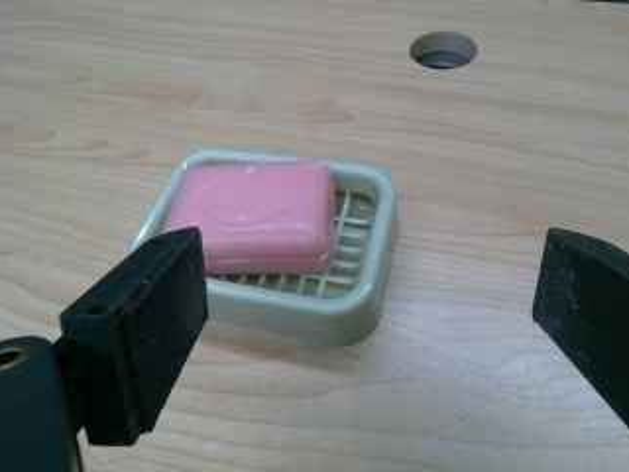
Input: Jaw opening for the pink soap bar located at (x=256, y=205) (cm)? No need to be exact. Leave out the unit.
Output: 5
